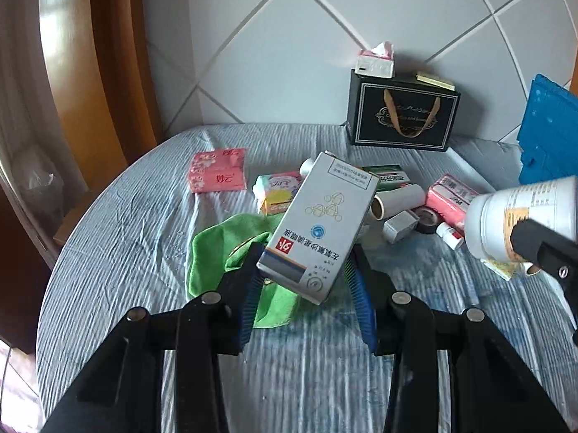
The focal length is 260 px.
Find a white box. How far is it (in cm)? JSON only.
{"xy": [321, 224], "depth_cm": 10.1}
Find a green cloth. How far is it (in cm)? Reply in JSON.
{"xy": [213, 249], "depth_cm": 36.3}
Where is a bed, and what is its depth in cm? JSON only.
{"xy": [138, 236], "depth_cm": 38.8}
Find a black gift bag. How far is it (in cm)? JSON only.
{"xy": [404, 116], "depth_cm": 57.5}
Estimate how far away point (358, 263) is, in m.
0.099
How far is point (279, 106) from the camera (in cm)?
71.5
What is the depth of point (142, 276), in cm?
32.6
